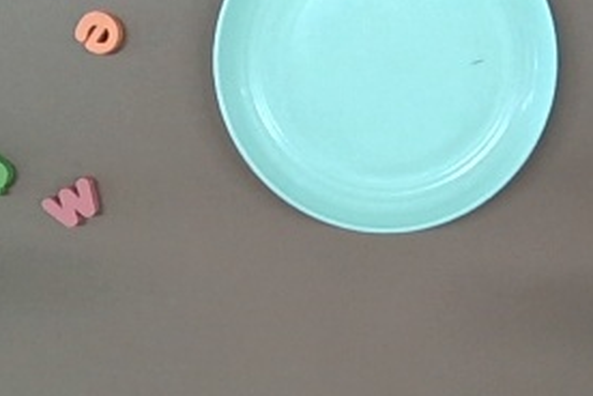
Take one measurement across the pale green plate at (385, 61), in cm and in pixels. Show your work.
Real size ≈ 19.9 cm
Edges: (213, 61), (557, 61)
Size in pixels = 557 − 213 = 344 px
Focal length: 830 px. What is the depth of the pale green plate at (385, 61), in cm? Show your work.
Distance from the camera = focal length × real size ÷ size in pixels = 830 × 19.9 ÷ 344 = 48.0 cm
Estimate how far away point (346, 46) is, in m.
0.498
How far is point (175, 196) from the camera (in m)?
0.533
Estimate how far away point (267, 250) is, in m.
0.538
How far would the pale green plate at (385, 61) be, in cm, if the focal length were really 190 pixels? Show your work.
Distance from the camera = focal length × real size ÷ size in pixels = 190 × 19.9 ÷ 344 = 11.0 cm
